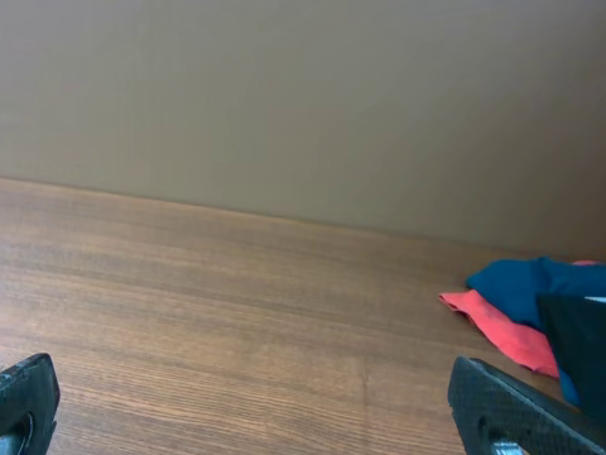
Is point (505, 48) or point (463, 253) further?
point (463, 253)

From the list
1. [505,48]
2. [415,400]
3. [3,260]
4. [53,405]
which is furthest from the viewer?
[505,48]

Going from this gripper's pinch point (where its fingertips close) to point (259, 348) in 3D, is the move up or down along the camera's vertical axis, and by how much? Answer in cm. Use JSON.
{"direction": "down", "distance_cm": 7.2}

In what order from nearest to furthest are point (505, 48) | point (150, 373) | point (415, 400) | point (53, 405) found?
point (53, 405) → point (150, 373) → point (415, 400) → point (505, 48)

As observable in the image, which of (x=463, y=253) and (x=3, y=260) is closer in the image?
(x=3, y=260)

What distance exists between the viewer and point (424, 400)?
13.43 inches

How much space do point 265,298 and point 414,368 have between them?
6.17 inches

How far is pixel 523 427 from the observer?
7.5cm

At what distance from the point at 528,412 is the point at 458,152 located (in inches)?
20.74

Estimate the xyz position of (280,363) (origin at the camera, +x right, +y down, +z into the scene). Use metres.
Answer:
(-0.020, 0.116, 0.350)

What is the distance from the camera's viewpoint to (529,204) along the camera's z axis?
1.925 ft

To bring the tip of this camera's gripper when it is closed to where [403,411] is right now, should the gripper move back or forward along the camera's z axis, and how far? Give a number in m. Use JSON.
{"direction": "forward", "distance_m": 0.232}

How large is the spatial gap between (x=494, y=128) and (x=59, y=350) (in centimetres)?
54.3

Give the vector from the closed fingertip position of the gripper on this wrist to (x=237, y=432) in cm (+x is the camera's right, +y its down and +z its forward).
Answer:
(-3.6, 10.9, 18.9)

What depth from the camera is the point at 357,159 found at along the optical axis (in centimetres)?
56.7

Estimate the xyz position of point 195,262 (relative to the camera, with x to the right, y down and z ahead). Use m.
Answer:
(-0.127, 0.041, 0.471)

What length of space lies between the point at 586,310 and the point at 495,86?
274 mm

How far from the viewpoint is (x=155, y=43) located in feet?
1.661

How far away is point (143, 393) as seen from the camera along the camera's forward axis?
29.7 cm

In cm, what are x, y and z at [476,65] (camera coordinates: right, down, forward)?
(20.6, -19.4, 50.8)

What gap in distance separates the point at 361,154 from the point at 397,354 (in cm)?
27.9

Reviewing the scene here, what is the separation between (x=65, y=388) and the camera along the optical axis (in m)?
0.288

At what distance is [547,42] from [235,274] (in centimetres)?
44.6

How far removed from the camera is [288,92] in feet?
1.737

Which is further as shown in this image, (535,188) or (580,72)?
(535,188)

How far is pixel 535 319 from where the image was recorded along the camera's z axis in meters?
0.431

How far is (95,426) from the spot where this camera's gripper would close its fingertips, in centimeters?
24.0
